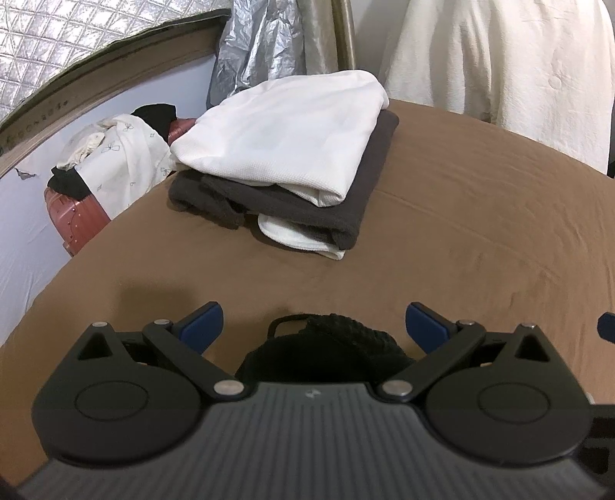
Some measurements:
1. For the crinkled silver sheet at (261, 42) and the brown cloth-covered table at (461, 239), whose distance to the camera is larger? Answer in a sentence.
As for the crinkled silver sheet at (261, 42) and the brown cloth-covered table at (461, 239), the farther away is the crinkled silver sheet.
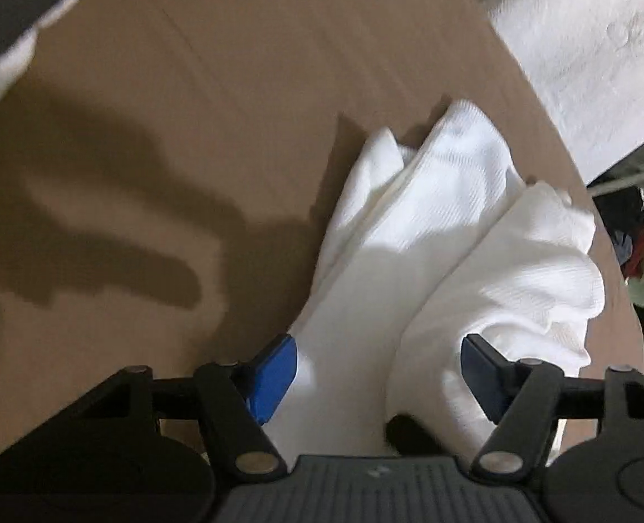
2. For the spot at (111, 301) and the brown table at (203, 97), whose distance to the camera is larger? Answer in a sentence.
As for the spot at (111, 301) and the brown table at (203, 97), the farther away is the brown table at (203, 97).
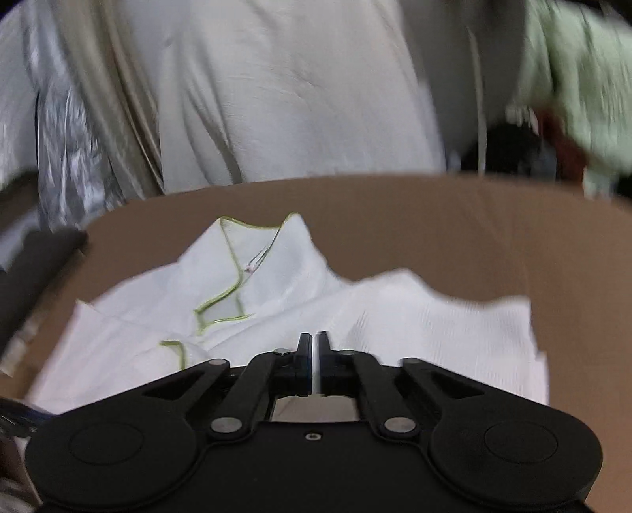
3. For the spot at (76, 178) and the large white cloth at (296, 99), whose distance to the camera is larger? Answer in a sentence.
As for the spot at (76, 178) and the large white cloth at (296, 99), the farther away is the spot at (76, 178).
